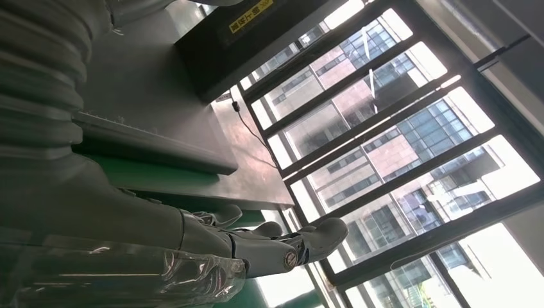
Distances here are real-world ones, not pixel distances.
Prompt: What is the direct line distance between point (215, 142) and point (434, 222)?
Response: About 2.52 m.

Prompt: Please compute the straight-line distance between point (332, 164) and point (202, 38).
Response: About 2.52 m.

Prompt: Tell me how far it is between point (214, 73) and point (399, 294).
Response: About 2.66 m.

Prompt: Compared with point (276, 70), is point (215, 142) farther from the camera? Return a boolean.
Response: False

Prompt: Please tell me the depth of point (214, 73) as seen from the camera.
Response: About 0.50 m.

